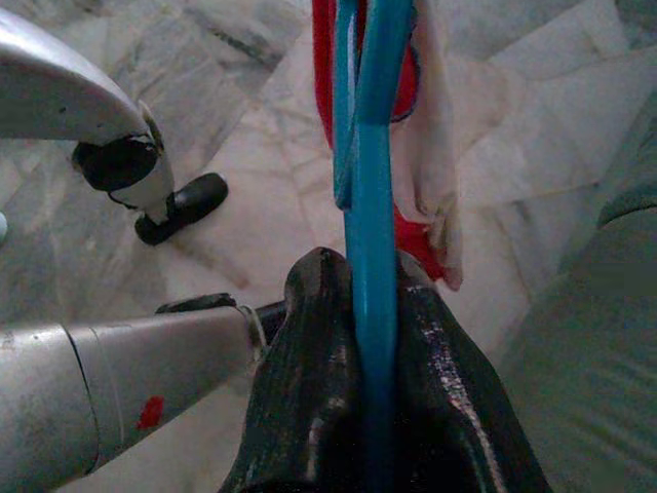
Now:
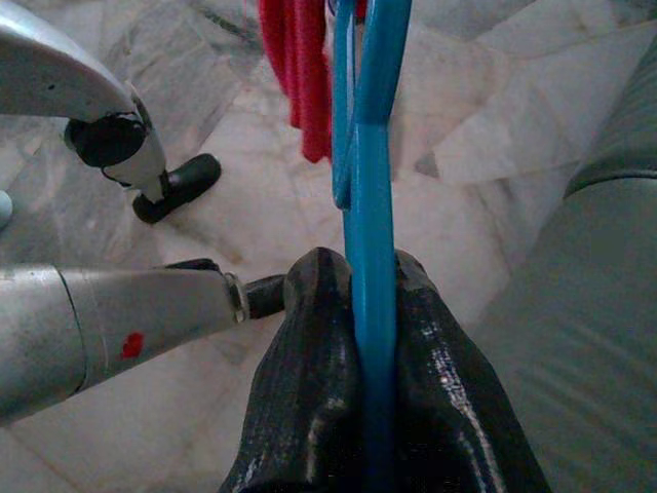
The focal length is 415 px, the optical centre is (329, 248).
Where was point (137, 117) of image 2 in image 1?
[149, 139]
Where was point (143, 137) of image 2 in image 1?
[155, 159]
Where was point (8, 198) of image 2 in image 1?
[3, 218]
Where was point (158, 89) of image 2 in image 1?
[163, 107]
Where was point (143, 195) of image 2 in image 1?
[146, 216]
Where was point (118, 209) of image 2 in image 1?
[119, 229]
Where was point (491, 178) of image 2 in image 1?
[506, 200]
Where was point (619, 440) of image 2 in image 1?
out of view
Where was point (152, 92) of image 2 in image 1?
[156, 110]
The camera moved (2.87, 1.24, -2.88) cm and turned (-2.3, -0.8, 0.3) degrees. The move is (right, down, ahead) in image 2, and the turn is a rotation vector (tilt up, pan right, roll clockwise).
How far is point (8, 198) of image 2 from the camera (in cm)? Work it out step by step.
Match in image 1: (3, 218)
Lens distortion: small
Corrected for the turn = (3, 218) rotated by (2.3, 0.8, -0.3) degrees = (11, 203)
Shift in y = 203 − 198 = 5 px, too small to triangulate
Estimated depth ≈ 80.6 cm
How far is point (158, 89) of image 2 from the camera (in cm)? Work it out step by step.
Match in image 1: (163, 107)
Lens distortion: small
Corrected for the turn = (163, 107) rotated by (2.3, 0.8, -0.3) degrees = (167, 90)
Shift in x = 167 − 158 = 9 px, too small to triangulate
Estimated depth ≈ 81.5 cm
